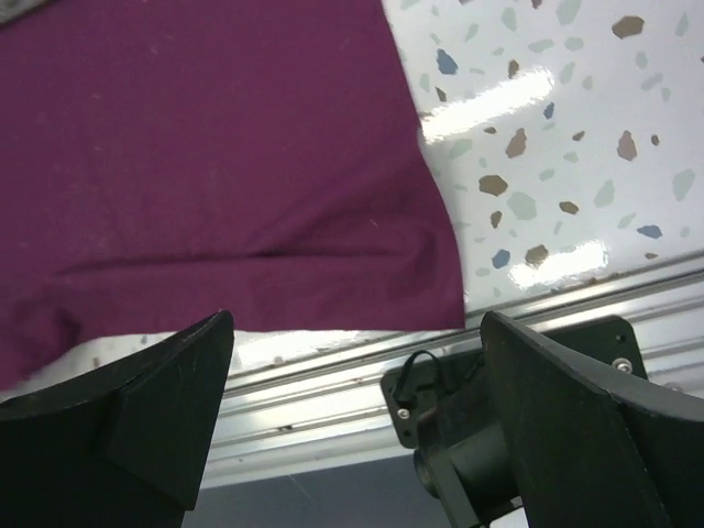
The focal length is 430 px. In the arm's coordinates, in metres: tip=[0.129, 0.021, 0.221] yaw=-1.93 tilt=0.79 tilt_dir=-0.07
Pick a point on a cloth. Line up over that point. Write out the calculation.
Cloth: pixel (209, 156)
Spot straight below the gripper: (432, 259)
Error right in the picture: about -0.201 m
Error up in the picture: about 0.089 m
Picture right, in the arm's axes = (cos(yaw), sin(yaw)) = (cos(-1.93), sin(-1.93)) = (-0.352, -0.936)
Picture up, in the arm's axes = (-sin(yaw), cos(yaw)) = (0.936, -0.352)
Move = error right * picture right + error up * picture up = -0.201 * (-0.352, -0.936) + 0.089 * (0.936, -0.352) = (0.154, 0.157) m
Target = tip + move = (0.129, 0.021) + (0.154, 0.157) = (0.283, 0.178) m
Distance to move = sqrt(0.154^2 + 0.157^2) = 0.220 m
Lined up to begin with (within 0.02 m)? 0.220 >= 0.02, so no
